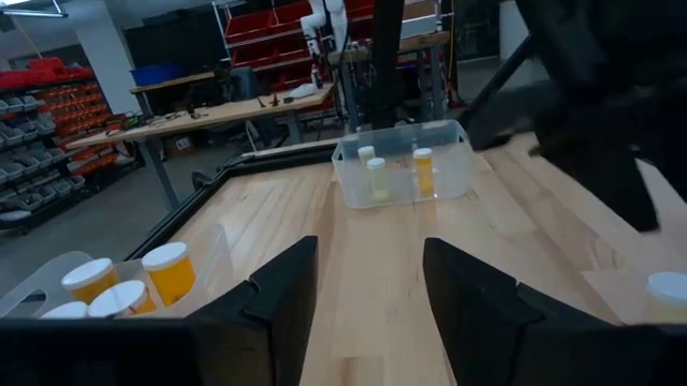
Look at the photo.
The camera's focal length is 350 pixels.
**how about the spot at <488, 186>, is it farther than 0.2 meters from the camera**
yep

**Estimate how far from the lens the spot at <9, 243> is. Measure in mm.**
~3062 millimeters

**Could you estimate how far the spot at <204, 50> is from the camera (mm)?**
~4314 millimeters

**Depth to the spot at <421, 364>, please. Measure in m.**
~0.271 meters

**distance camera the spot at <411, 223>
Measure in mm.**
~465 millimeters

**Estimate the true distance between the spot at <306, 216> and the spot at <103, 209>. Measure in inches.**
~145.0 inches

